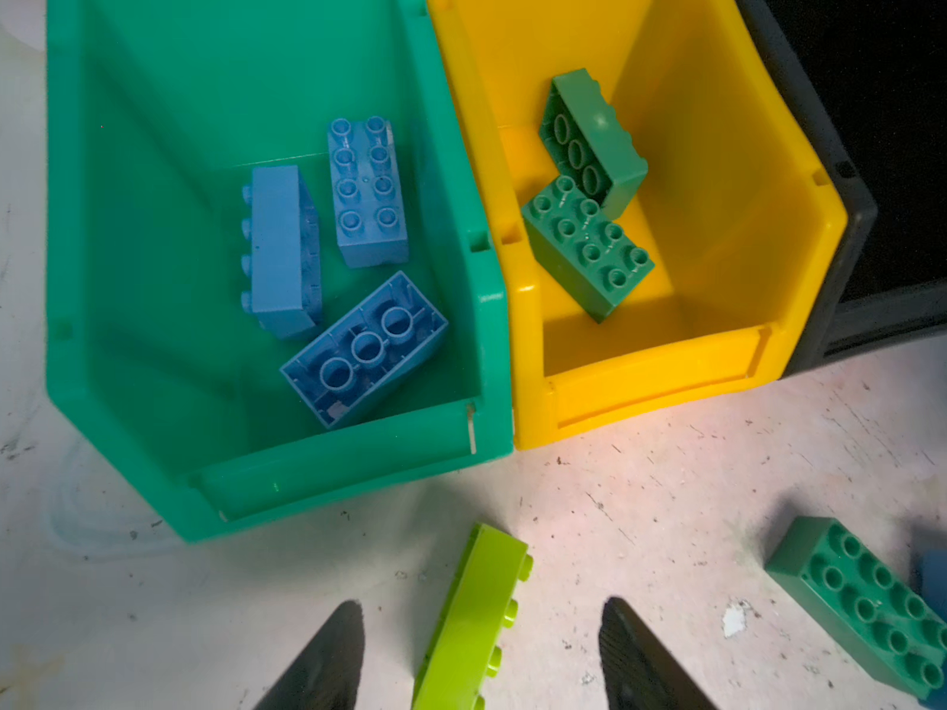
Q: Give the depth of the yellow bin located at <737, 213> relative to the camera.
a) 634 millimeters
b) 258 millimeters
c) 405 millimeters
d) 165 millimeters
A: d) 165 millimeters
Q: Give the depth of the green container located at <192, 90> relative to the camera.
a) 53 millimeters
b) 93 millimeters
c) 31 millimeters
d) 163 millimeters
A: d) 163 millimeters
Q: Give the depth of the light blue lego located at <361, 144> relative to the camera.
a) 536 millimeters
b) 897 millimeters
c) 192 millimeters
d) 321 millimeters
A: c) 192 millimeters
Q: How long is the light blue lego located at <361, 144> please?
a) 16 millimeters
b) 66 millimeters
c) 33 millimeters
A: b) 66 millimeters
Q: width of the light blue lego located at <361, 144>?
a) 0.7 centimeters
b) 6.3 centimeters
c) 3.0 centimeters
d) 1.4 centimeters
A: c) 3.0 centimeters
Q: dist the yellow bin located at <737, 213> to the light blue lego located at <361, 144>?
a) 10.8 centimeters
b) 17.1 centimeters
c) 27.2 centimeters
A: b) 17.1 centimeters
